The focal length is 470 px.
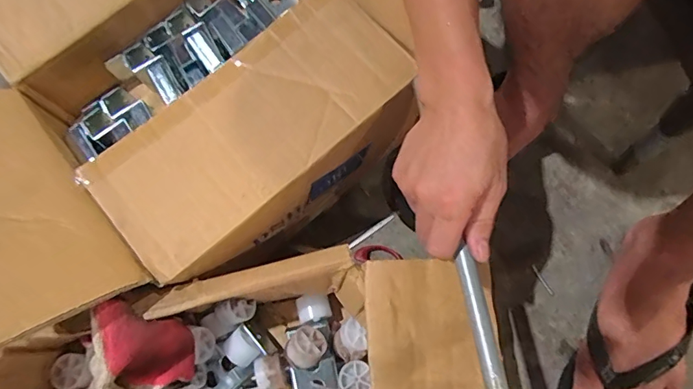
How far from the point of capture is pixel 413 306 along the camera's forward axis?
419 mm

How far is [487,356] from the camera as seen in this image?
13.36 inches

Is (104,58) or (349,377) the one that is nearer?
(349,377)

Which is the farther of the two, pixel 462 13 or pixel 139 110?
pixel 139 110

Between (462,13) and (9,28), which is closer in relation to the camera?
(462,13)

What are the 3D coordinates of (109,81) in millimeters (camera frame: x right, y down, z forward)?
(-276, -132, 552)

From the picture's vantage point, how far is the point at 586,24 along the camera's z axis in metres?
0.340

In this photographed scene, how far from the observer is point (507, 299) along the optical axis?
20.23 inches

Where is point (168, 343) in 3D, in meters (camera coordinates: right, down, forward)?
(-0.157, 0.132, 0.416)

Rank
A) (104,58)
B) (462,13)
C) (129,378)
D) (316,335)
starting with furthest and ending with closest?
(104,58)
(316,335)
(129,378)
(462,13)

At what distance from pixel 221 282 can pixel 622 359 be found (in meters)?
0.379

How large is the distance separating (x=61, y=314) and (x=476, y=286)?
1.017 feet

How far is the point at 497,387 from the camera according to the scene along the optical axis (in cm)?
33.0

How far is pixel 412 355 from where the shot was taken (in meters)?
0.408

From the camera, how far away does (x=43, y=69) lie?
19.30 inches

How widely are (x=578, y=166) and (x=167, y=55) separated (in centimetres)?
50.8

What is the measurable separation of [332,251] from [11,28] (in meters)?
0.404

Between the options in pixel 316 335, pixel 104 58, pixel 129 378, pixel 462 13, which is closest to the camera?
pixel 462 13

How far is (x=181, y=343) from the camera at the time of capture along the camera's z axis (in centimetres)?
42.3

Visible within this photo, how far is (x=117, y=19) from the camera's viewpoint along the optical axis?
0.501 metres

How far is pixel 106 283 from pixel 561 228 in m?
0.479

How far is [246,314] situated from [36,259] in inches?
7.38

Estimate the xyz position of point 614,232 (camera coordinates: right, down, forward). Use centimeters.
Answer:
(30.9, 4.4, 53.9)
